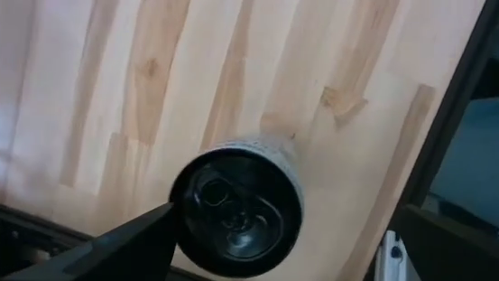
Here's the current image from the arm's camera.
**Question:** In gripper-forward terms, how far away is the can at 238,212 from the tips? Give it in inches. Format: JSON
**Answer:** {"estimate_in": 0.3}

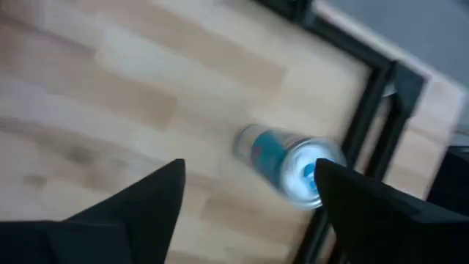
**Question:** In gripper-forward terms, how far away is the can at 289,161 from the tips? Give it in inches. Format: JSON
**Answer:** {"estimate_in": 2.2}

